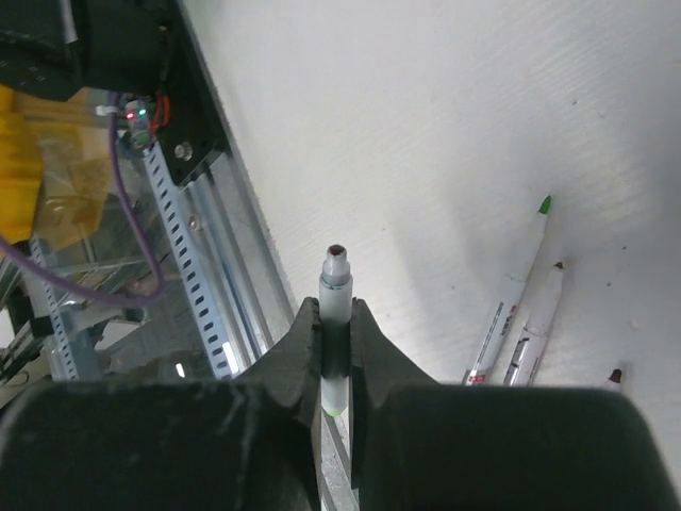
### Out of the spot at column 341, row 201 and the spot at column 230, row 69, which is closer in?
the spot at column 341, row 201

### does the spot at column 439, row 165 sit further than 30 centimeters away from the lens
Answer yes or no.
no

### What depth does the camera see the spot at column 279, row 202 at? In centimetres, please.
about 26.6 centimeters

